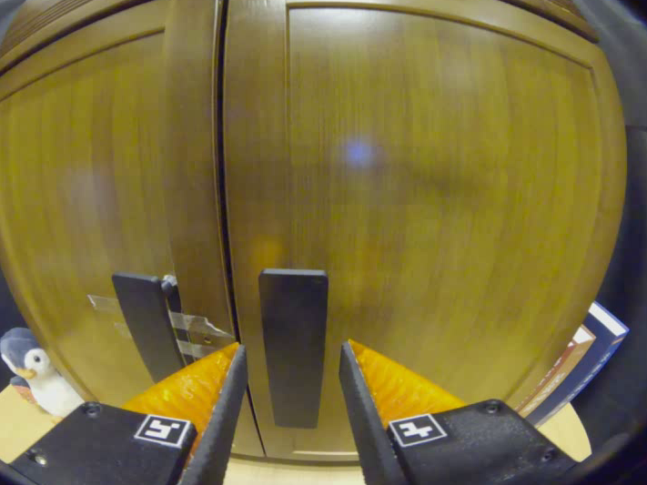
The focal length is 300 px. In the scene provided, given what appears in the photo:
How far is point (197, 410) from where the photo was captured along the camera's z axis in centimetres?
8.3

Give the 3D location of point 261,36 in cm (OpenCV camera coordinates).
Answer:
(-2.7, -11.3, 10.6)

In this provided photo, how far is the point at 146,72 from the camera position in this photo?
0.112 metres

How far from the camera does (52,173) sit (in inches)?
5.14

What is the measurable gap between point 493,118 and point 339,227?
10.8cm

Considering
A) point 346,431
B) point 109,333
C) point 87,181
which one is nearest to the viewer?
point 87,181

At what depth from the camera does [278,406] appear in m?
0.168

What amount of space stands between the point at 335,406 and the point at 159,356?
0.147 meters

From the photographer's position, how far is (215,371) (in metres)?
0.117

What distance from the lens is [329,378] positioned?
19.0cm

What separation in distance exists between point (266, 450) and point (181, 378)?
0.847ft

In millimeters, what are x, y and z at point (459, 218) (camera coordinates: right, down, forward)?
(73, -14, 144)

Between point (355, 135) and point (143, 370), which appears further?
point (143, 370)

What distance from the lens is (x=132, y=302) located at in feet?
0.408

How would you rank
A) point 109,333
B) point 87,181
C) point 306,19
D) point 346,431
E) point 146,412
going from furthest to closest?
point 346,431, point 109,333, point 87,181, point 306,19, point 146,412

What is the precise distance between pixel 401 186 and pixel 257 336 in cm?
13.1

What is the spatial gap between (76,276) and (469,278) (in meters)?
0.275

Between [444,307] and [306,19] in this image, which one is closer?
[306,19]

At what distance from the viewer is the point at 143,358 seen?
14.3cm

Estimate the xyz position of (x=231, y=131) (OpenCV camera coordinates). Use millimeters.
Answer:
(-43, -61, 126)

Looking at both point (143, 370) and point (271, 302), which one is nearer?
point (271, 302)

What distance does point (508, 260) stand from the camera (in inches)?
6.07

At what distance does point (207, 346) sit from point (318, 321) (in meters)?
0.089
